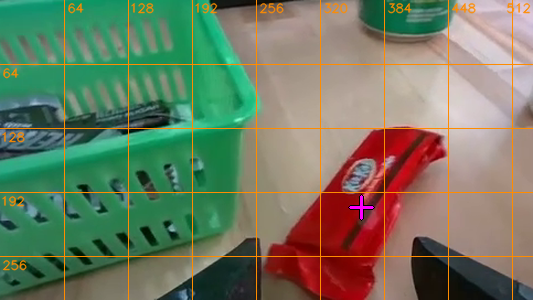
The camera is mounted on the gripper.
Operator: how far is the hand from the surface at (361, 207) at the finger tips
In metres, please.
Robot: ~0.021 meters
